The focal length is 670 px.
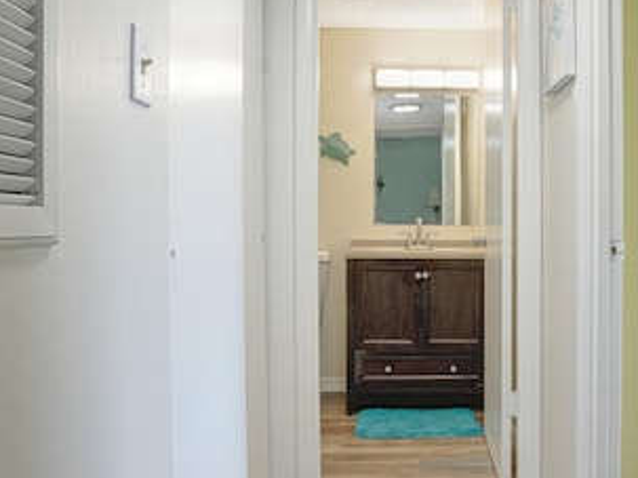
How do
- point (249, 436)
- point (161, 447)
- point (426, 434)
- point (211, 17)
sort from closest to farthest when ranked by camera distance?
point (161, 447) < point (211, 17) < point (249, 436) < point (426, 434)

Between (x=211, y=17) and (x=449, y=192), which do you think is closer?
(x=211, y=17)

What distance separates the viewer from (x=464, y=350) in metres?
3.75

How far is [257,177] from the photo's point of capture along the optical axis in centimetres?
243

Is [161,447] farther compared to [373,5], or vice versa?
[373,5]

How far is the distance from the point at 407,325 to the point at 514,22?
1.85 metres

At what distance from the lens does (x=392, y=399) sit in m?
3.82

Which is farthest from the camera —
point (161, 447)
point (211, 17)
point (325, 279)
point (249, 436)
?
point (325, 279)

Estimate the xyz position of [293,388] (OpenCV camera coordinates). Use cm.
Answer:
(-8, 56, 261)

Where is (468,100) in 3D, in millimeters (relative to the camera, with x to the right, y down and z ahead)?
(985, -914, 4292)

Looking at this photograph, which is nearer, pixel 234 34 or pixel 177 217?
pixel 177 217

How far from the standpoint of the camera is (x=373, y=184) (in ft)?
14.4

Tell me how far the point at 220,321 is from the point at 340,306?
105 inches

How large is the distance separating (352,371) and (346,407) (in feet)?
0.78

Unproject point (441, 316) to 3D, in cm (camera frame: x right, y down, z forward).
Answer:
(70, 44, 376)

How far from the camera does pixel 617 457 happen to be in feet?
6.10

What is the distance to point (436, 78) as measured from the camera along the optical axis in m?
4.31

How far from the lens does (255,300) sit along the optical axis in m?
2.35

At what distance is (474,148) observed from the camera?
4.26m

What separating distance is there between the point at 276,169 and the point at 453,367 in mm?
1769

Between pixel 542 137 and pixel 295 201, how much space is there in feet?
3.15

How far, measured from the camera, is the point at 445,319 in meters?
3.76

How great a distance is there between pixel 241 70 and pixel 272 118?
651 millimetres
